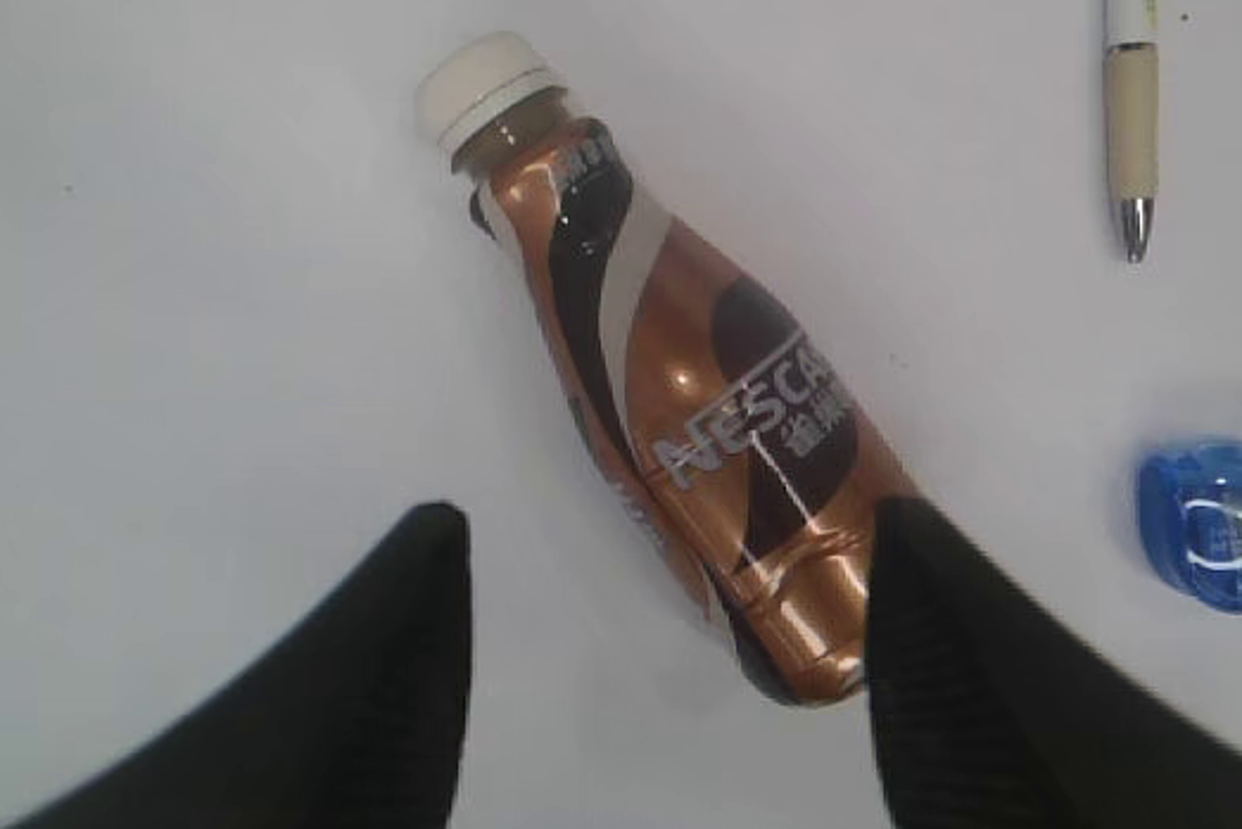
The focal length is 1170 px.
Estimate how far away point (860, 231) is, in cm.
30.2
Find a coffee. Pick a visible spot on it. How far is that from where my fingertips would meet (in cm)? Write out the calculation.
Where the fingertips would meet: at (669, 584), depth ~ 12.0 cm
Coffee: at (680, 447), depth ~ 24.7 cm
Forward = object depth - fingertip depth = 24.7 - 12.0 = 12.7 cm
Right of the fingertips ~ 0.5 cm
Down from the fingertips ~ 0.4 cm
Straight-line distance = sqrt(forward**2 + right**2 + down**2) = sqrt(12.7**2 + 0.5**2 + 0.4**2) = 12.7 cm
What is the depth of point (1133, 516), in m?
0.304
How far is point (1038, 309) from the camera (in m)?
0.303
